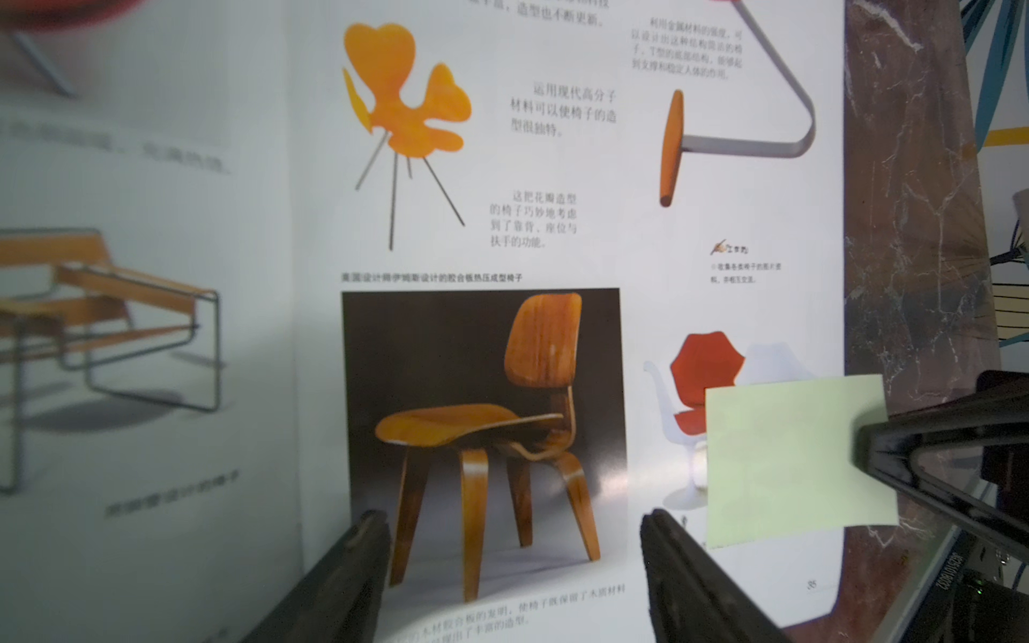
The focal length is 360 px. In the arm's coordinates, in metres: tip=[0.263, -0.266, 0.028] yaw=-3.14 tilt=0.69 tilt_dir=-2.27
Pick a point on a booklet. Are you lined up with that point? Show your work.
Booklet: at (402, 251)
Going straight down, the gripper lands at: (488, 497)
Error right in the picture ≈ -0.026 m
Error up in the picture ≈ 0.068 m
Picture right, in the arm's axes = (cos(yaw), sin(yaw)) = (cos(-3.14), sin(-3.14)) = (-1.000, -0.002)
Picture up, in the arm's axes = (-sin(yaw), cos(yaw)) = (0.002, -1.000)
Move = error right × picture right + error up × picture up = -0.026 × (-1.000, -0.002) + 0.068 × (0.002, -1.000) = (0.026, -0.068) m
New position = tip + move = (0.263, -0.266) + (0.026, -0.068) = (0.289, -0.334) m
Distance to move = √(0.026² + (-0.068)²) = 0.073 m
Lined up (within 0.02 m)? 0.073 ≥ 0.02, so no
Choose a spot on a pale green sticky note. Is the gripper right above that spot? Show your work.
Pale green sticky note: at (788, 485)
Going straight down, the gripper lands at: (488, 497)
Error right in the picture ≈ 0.109 m
Error up in the picture ≈ -0.006 m, ignoring height (the point only appears above the landing spot because of the viewpoint)
Picture right, in the arm's axes = (cos(yaw), sin(yaw)) = (cos(-3.14), sin(-3.14)) = (-1.000, -0.002)
Picture up, in the arm's axes = (-sin(yaw), cos(yaw)) = (0.002, -1.000)
Move = error right × picture right + error up × picture up = 0.109 × (-1.000, -0.002) + (-0.006) × (0.002, -1.000) = (-0.109, 0.006) m
New position = tip + move = (0.263, -0.266) + (-0.109, 0.006) = (0.154, -0.260) m
Distance to move = √((-0.109)² + 0.006²) = 0.109 m
Lined up (within 0.02 m)? 0.109 ≥ 0.02, so no
